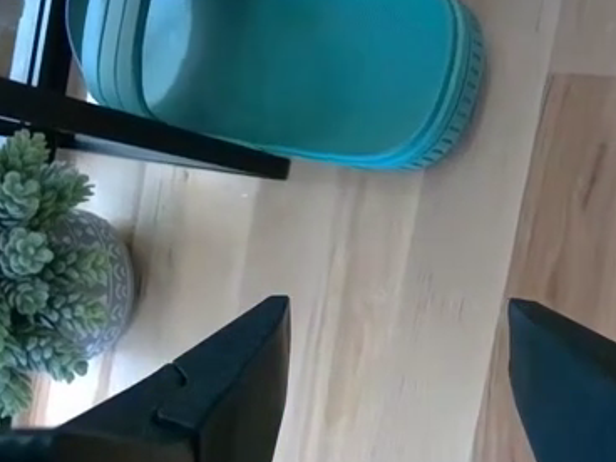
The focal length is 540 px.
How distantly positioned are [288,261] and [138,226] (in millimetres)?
112

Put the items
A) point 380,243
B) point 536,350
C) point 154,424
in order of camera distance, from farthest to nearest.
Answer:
point 380,243, point 536,350, point 154,424

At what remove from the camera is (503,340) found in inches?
7.95

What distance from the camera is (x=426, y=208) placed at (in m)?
0.22

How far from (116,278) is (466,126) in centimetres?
20.0

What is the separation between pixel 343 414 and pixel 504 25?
177 millimetres

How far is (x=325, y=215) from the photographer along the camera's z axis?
254 mm

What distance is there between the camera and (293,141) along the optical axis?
0.24 metres

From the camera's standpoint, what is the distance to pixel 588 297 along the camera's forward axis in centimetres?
18.5

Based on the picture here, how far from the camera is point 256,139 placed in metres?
0.25

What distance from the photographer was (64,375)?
0.854ft

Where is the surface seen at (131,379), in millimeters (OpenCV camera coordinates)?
(-101, 86, 323)

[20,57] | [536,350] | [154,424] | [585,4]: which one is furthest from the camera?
[20,57]

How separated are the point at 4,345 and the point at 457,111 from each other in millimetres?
211

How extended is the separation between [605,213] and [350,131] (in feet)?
0.33

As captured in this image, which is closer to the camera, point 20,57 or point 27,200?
point 27,200

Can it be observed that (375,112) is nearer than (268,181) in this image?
Yes

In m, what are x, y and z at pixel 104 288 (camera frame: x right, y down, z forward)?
(-0.103, 0.029, 0.286)

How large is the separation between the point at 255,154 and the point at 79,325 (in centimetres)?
11.4

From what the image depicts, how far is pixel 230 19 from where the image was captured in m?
0.26

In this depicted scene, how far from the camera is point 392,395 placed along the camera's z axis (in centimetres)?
22.6

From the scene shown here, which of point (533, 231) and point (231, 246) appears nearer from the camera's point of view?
point (533, 231)

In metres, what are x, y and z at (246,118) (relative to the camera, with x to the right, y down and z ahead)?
(-0.028, -0.052, 0.255)
